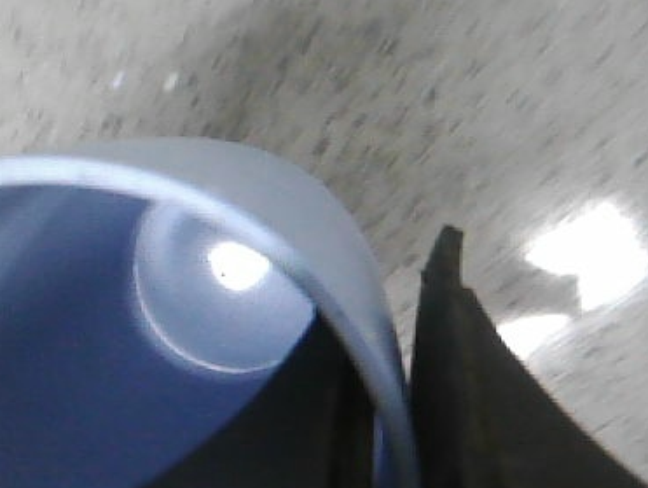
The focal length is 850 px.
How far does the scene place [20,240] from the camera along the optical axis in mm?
148

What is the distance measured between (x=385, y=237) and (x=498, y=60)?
59 millimetres

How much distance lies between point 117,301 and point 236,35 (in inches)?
3.63

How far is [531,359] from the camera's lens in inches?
9.39

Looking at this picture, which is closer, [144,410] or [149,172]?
[149,172]

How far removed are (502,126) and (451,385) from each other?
5.99 inches

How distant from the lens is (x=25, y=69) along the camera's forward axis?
251mm

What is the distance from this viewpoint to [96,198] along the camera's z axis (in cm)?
16.9

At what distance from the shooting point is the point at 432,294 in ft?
0.393

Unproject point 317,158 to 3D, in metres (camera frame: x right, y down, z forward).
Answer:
(-0.002, -0.024, 0.242)

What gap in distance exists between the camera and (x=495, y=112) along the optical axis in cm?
23.4

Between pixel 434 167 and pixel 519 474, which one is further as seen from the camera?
pixel 434 167

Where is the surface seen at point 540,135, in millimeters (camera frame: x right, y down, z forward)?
(60, -30, 233)

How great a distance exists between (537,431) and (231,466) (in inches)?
1.12

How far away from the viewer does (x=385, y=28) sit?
236mm

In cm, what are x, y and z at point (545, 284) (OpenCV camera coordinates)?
(6.2, 1.1, 23.6)

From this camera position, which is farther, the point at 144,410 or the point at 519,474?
the point at 144,410

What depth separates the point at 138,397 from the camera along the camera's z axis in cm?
17.6

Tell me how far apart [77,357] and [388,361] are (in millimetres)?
88

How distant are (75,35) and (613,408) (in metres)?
0.183

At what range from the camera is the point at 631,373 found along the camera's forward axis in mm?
235

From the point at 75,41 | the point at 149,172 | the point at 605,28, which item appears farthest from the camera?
the point at 75,41

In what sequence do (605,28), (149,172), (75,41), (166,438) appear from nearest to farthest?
1. (149,172)
2. (166,438)
3. (605,28)
4. (75,41)
